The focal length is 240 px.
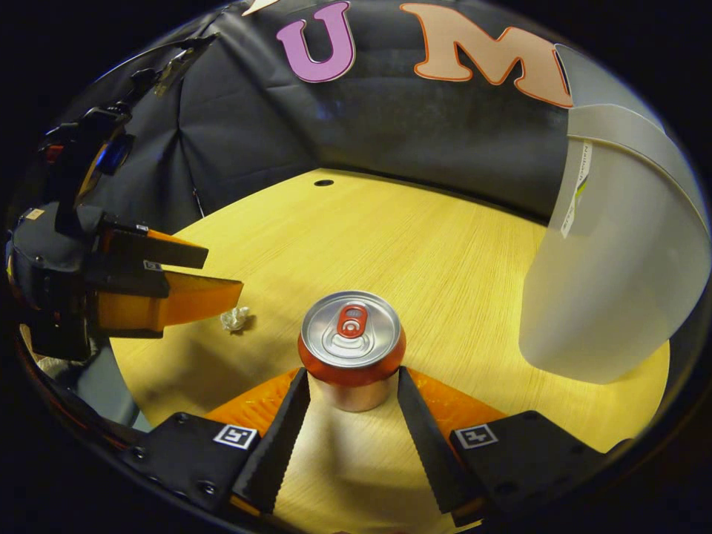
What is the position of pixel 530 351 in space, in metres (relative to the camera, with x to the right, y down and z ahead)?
(0.188, 0.101, 0.188)

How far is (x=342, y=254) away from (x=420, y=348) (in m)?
0.188

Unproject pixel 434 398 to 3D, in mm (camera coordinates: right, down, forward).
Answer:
(42, 80, 104)

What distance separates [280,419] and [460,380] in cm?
17.6

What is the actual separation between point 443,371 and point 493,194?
0.479 m

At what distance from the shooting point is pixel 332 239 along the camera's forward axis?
0.376 metres

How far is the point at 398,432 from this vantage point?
5.86 inches

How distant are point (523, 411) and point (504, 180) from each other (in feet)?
1.656

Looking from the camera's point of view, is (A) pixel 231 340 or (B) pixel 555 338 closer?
(B) pixel 555 338

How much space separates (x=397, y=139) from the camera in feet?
1.599

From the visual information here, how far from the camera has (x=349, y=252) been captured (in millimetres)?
349

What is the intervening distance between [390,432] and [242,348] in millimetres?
174

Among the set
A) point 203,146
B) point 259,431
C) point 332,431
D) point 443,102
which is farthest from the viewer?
point 203,146

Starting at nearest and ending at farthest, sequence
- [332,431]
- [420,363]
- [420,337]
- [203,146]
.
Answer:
[332,431] < [420,363] < [420,337] < [203,146]

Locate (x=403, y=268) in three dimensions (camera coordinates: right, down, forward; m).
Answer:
(0.065, 0.003, 0.319)

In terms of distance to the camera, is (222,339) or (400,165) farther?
(400,165)

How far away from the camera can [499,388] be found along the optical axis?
0.173 metres

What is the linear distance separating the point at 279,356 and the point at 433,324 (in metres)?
0.168

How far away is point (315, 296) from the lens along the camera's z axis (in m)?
0.280

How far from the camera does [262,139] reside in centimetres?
53.1

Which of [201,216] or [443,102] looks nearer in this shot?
[443,102]

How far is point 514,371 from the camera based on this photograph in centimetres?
18.6

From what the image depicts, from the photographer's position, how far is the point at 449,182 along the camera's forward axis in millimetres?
512
